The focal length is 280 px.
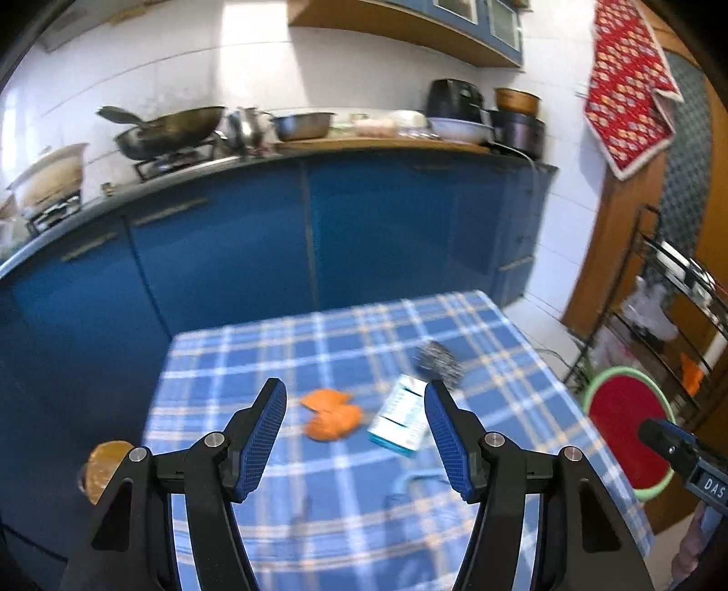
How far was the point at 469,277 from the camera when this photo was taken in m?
1.038

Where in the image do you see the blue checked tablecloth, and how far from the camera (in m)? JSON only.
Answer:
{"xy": [318, 500], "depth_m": 0.224}

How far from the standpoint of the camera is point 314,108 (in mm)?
858

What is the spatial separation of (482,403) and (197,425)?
35.1 cm

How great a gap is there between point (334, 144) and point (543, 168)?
1.024 meters

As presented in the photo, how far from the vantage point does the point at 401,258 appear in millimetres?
793

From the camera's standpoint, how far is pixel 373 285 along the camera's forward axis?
0.790 m

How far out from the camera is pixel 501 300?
1297mm

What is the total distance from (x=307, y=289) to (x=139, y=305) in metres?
0.404

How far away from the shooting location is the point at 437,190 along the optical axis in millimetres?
726

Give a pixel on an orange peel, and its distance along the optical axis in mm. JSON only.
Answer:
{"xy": [331, 414], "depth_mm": 281}

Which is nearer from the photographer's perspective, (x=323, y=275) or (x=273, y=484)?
(x=273, y=484)

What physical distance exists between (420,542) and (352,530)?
6.4 centimetres

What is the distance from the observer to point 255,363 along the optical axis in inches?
14.60

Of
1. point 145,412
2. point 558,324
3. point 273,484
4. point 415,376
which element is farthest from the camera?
point 558,324

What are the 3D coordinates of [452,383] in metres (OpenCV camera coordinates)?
(0.113, 0.086, 0.314)

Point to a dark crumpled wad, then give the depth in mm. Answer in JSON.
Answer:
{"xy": [438, 361], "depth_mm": 323}

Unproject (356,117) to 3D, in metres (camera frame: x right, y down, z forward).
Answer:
(-0.005, -0.778, 0.933)

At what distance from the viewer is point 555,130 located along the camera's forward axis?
0.890m

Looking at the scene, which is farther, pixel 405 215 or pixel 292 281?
pixel 405 215
